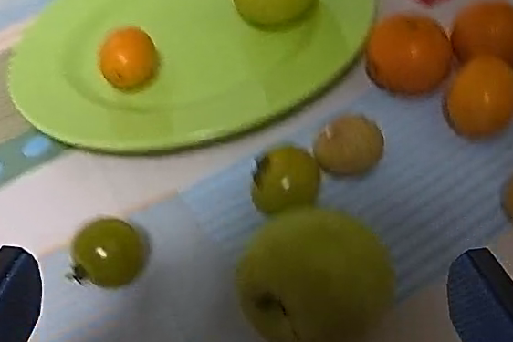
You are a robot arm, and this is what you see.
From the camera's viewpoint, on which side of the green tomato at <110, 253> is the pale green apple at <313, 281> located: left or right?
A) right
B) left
A)
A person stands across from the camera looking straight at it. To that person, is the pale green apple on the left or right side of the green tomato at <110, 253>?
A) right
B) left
B)
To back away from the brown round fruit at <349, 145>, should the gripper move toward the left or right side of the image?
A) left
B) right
A)
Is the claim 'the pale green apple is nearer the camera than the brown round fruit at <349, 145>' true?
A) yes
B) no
A)
